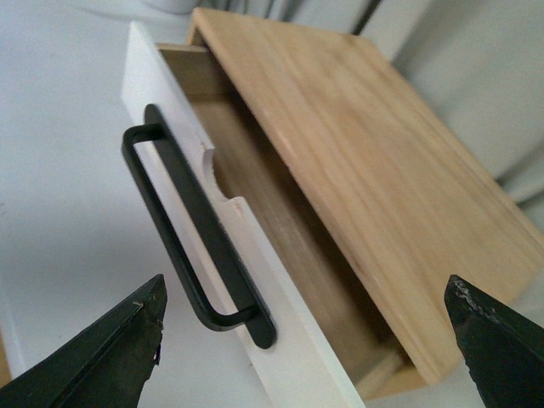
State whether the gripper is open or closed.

It is open.

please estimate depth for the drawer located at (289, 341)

Along the camera's viewing axis, the drawer located at (289, 341) is 7.9 inches out.

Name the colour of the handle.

The handle is black.

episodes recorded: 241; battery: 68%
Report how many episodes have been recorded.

241 episodes have been recorded.

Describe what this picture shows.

A white-fronted wooden drawer with a black handle sits partly open beneath a light wooden top, with two black gripper fingers at the lower edges of the view.

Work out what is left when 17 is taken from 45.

28 is left.

